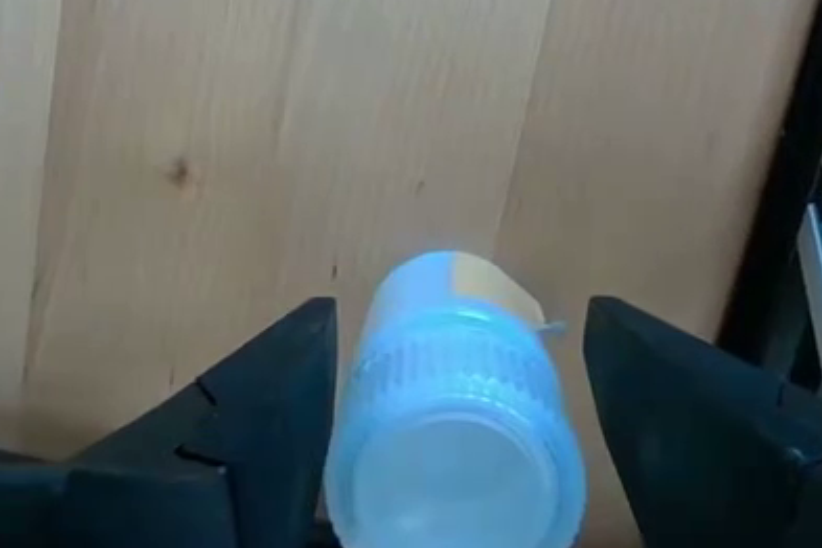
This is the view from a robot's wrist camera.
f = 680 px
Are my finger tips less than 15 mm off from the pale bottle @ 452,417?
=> No.
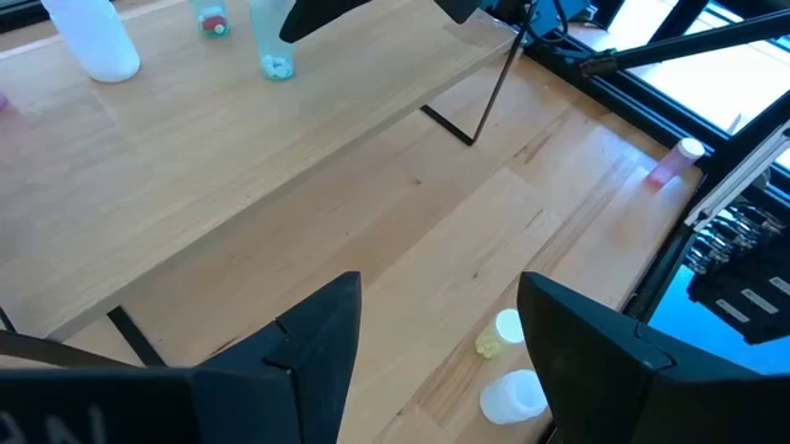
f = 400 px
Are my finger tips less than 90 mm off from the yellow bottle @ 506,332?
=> No.
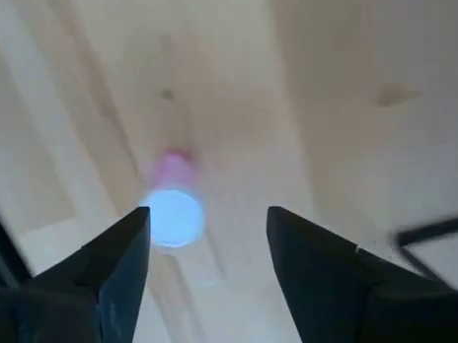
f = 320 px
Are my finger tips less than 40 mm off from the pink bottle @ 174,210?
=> Yes.
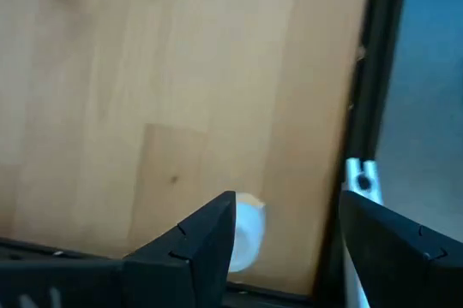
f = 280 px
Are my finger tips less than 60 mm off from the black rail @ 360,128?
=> No.
